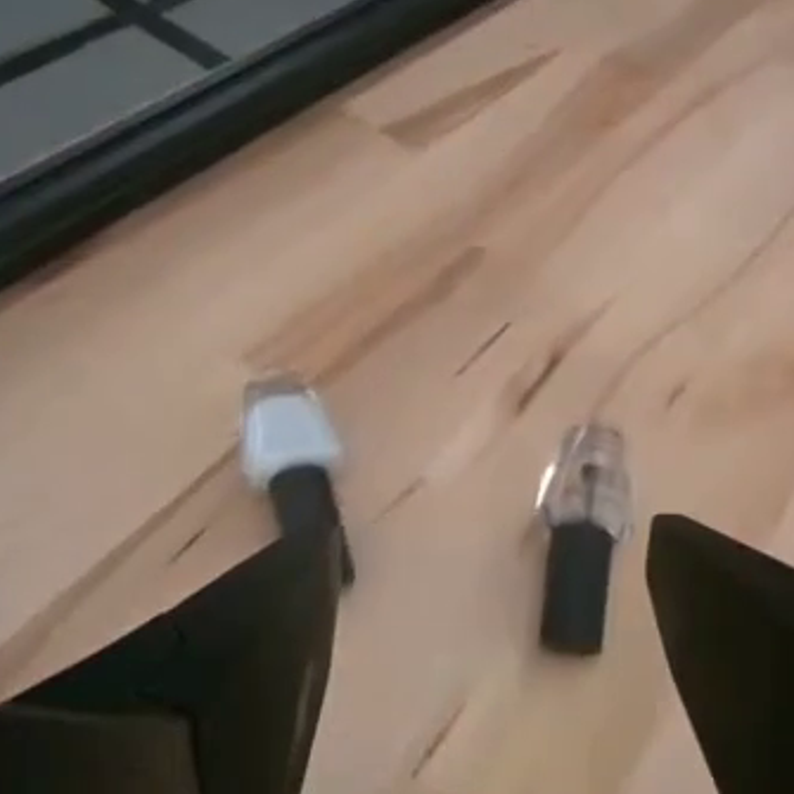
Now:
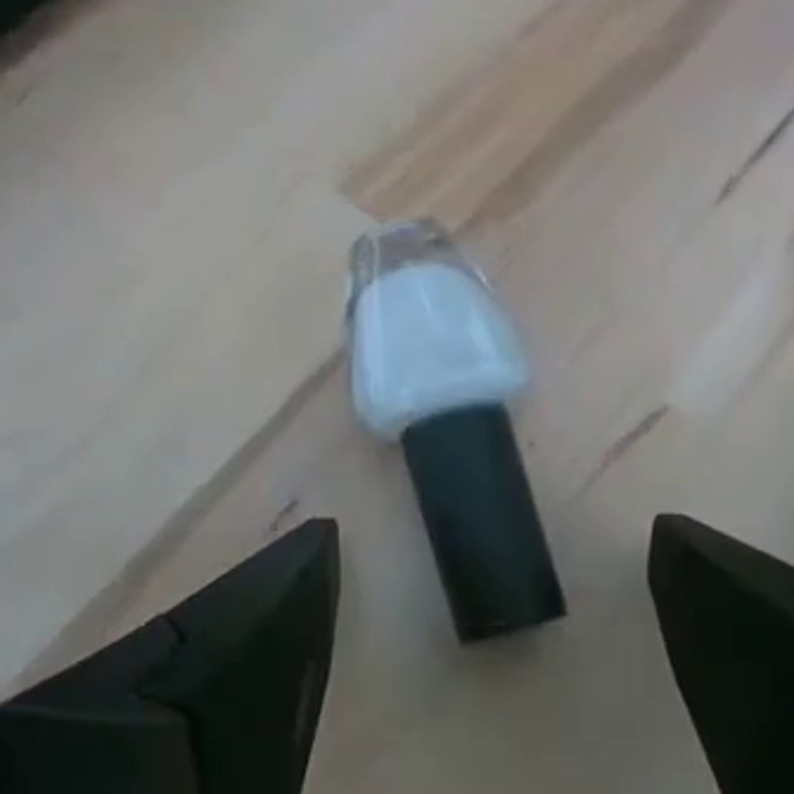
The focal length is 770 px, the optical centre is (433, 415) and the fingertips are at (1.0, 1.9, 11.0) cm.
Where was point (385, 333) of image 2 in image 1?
[260, 429]
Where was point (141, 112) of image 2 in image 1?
[124, 312]
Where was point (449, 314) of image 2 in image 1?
[300, 419]
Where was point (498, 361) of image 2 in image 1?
[325, 443]
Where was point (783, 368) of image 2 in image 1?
[490, 458]
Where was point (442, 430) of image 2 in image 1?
[290, 480]
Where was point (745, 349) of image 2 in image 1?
[469, 449]
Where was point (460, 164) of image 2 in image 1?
[312, 347]
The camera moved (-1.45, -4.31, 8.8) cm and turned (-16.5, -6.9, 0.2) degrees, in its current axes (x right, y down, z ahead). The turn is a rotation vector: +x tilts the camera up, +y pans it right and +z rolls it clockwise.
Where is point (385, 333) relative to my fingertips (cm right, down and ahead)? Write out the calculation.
Match in image 1: (260, 429)
Lens distortion: small
With the camera's turn undone = (260, 429) rotated by (16.5, 6.9, -0.2) degrees = (351, 204)
Shift in y = 204 − 333 = -129 px
Pixels from centre = 204 − 415 = -211 px
Depth = (focal length × move down − pixels from centre × move ahead) / shift = (770 × (-4.31) − (-211) × 8.8) / (-129) = (-3318.7 − (-1856.8)) / (-129) = -1461.9 / (-129) = 11.3 cm
Right of the camera = (x − centre x) × depth / focal length = (385 − 433) × 11.3 / 770 = -0.7 cm
Down from the camera = (y − centre y) × depth / focal length = (333 − 415) × 11.3 / 770 = -1.2 cm
Offset = (right, down, depth) − fingertips = (-0.7, -1.2, 11.3) − (1.0, 1.9, 11.0) = (-1.7, -3.1, 0.3) cm
Between the fingers? no
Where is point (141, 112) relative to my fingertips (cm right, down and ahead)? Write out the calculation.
Match in image 1: (124, 312)
Lens distortion: small
With the camera's turn undone = (124, 312) rotated by (16.5, 6.9, -0.2) degrees = (206, 81)
Shift in x = 206 − 141 = 65 px
Pixels from centre = 206 − 433 = -227 px
Depth = (focal length × move right − pixels from centre × move ahead) / shift = (770 × (-1.45) − (-227) × 8.8) / 65 = (-1116.5 − (-1997.6)) / 65 = 881.1 / 65 = 13.6 cm
Right of the camera = (x − centre x) × depth / focal length = (141 − 433) × 13.6 / 770 = -5.2 cm
Down from the camera = (y − centre y) × depth / focal length = (112 − 415) × 13.6 / 770 = -5.4 cm
Offset = (right, down, depth) − fingertips = (-5.2, -5.4, 13.6) − (1.0, 1.9, 11.0) = (-6.2, -7.3, 2.6) cm
Between the fingers? no
